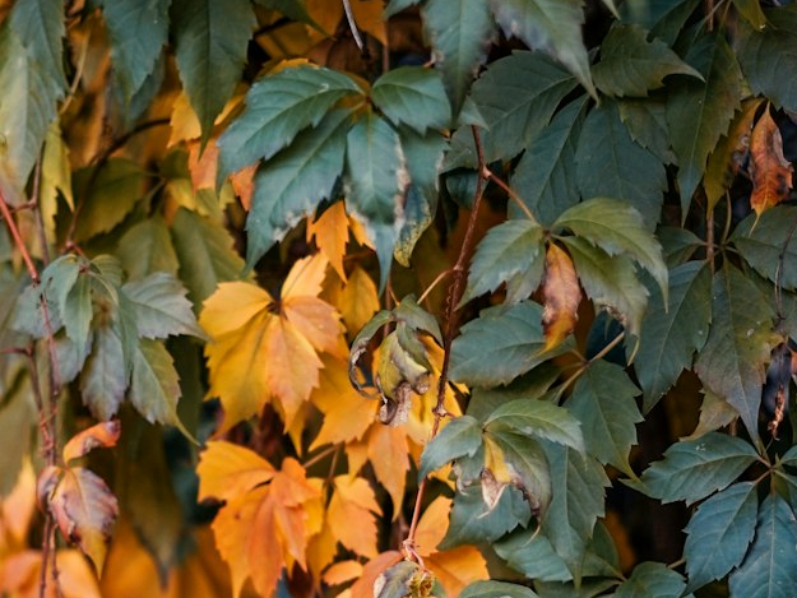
[request] What is the Euclidean distance between the green leaf at pixel 27,72 and the yellow leaf at pixel 268,341? A rough figure will do. Tell me briefly.
[reply] I get 17 centimetres.
[request] In three-dimensional space, how far apart are the point at 343,121 and the point at 617,264? A rough figure will do. Tell me briefly.
[reply] ~14 centimetres
[request] Find the distance between the green leaf at pixel 27,72 and the camera. A rough figure will do. Tell me briefly.
[reply] That's 103 centimetres.
[request] Is the yellow leaf at pixel 268,341 less than 50 centimetres away from where the picture was taken? True or false?
[reply] False.
[request] What is the depth value of the point at 617,264? A rough figure will do. Tell me briefly.
[reply] 95 centimetres.
[request] Now find how far the point at 128,230 is from the point at 658,112. A rough figure will do. Tell me briefly.
[reply] About 29 centimetres apart.
